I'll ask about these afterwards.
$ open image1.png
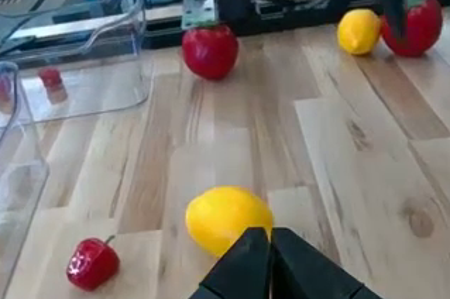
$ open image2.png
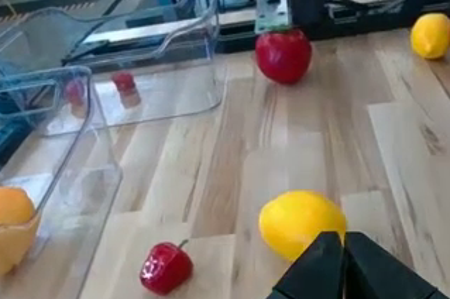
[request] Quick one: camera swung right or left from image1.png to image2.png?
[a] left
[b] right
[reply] a
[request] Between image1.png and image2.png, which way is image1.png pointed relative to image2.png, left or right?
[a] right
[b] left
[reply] a
